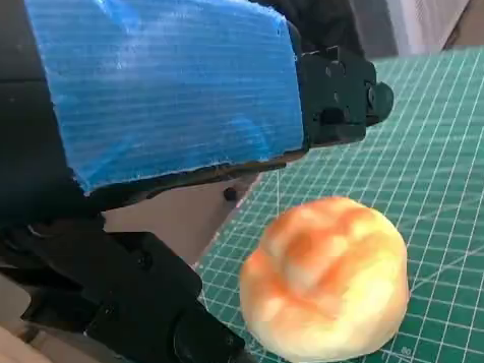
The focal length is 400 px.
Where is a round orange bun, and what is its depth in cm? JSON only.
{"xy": [323, 279], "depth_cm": 15.9}
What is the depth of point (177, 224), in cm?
156.1
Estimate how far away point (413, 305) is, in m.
0.184
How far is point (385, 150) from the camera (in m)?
0.269
